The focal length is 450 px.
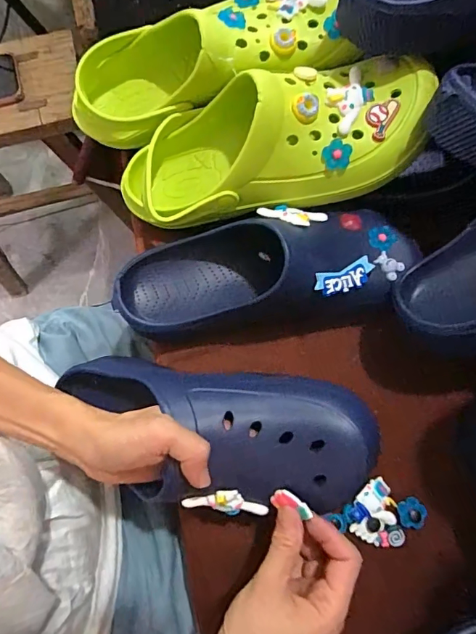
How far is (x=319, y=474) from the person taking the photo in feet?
1.080

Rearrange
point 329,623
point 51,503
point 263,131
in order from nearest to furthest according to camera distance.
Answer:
point 329,623 < point 263,131 < point 51,503

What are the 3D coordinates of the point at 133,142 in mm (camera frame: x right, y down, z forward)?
(-105, -177, 444)

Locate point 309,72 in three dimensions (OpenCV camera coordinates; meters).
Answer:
(0.062, -0.212, 0.376)

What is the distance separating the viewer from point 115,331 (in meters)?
0.540

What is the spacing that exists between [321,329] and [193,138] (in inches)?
8.94

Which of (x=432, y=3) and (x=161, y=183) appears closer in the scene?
(x=432, y=3)

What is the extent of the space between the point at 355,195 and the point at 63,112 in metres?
0.491

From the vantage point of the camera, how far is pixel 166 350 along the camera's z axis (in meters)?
0.437

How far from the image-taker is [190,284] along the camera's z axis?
423 millimetres

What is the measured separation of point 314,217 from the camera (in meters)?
0.404

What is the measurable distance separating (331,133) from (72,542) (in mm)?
424

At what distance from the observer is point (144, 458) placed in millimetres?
305

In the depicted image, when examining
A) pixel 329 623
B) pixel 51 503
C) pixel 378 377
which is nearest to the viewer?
pixel 329 623

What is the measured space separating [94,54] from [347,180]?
28.7 cm

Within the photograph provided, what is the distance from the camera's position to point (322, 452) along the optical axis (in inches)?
12.83

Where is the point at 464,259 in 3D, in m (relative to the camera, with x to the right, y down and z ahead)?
(0.187, -0.048, 0.370)

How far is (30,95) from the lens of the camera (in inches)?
25.96

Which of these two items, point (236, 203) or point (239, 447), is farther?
point (236, 203)

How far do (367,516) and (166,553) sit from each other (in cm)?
21.6

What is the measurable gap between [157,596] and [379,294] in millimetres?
373

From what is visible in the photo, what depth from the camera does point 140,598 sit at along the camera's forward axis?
47.5 cm
